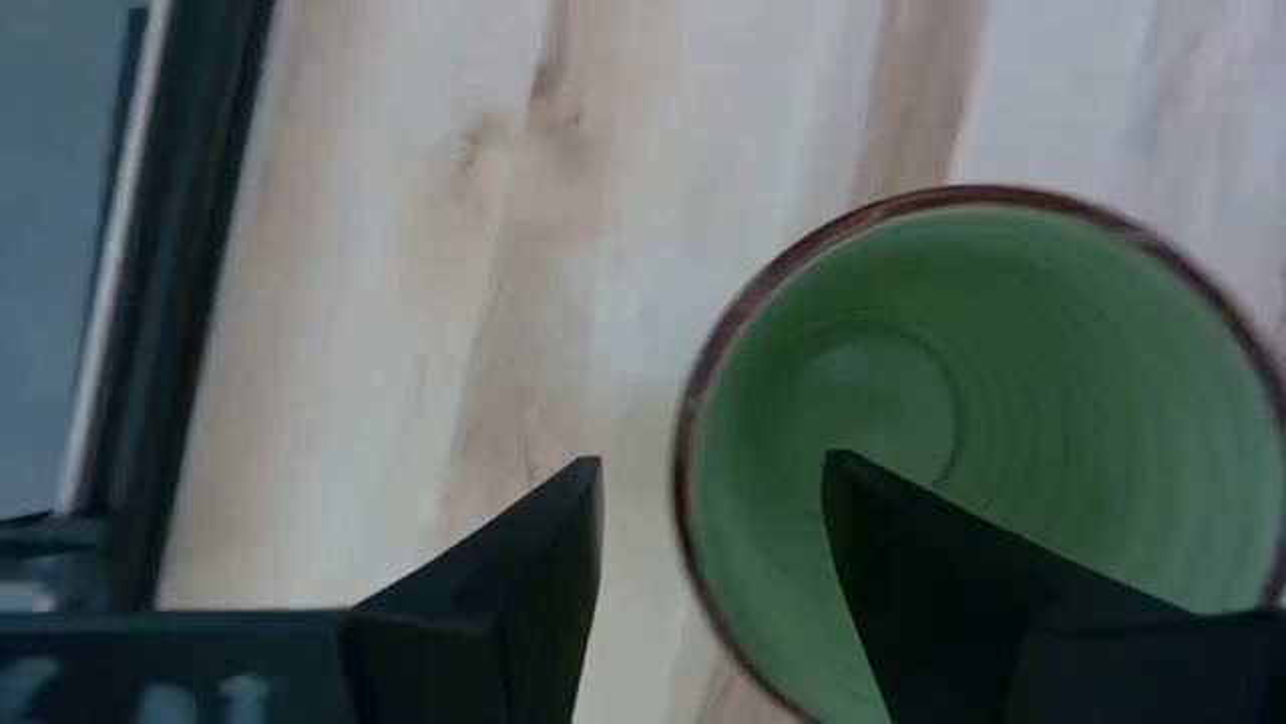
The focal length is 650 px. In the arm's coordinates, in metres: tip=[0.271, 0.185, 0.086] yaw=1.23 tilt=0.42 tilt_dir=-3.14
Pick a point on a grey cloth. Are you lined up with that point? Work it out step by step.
Grey cloth: at (61, 33)
Where the gripper would land: (709, 482)
Gap right in the image ~ -0.231 m
Gap up in the image ~ 0.143 m
Image right, in the arm's axes = (cos(yaw), sin(yaw)) = (cos(1.23), sin(1.23)) = (0.334, 0.942)
Image up, in the arm's axes = (-sin(yaw), cos(yaw)) = (-0.942, 0.334)
Move = gap right * image right + gap up * image up = -0.231 * (0.334, 0.942) + 0.143 * (-0.942, 0.334) = (-0.212, -0.170) m
New position = tip + move = (0.271, 0.185) + (-0.212, -0.170) = (0.059, 0.015) m
Length of the move = sqrt((-0.212)**2 + (-0.170)**2) = 0.272 m
Lined up (within 0.02 m)? 0.272 >= 0.02, so no
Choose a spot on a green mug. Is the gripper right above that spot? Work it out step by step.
Green mug: at (979, 338)
Where the gripper would land: (709, 482)
Gap right in the image ~ 0.062 m
Gap up in the image ~ 0.028 m
Image right, in the arm's axes = (cos(yaw), sin(yaw)) = (cos(1.23), sin(1.23)) = (0.334, 0.942)
Image up, in the arm's axes = (-sin(yaw), cos(yaw)) = (-0.942, 0.334)
Move = gap right * image right + gap up * image up = 0.062 * (0.334, 0.942) + 0.028 * (-0.942, 0.334) = (-0.006, 0.068) m
New position = tip + move = (0.271, 0.185) + (-0.006, 0.068) = (0.265, 0.253) m
Length of the move = sqrt((-0.006)**2 + 0.068**2) = 0.068 m
Lined up (within 0.02 m)? 0.068 >= 0.02, so no
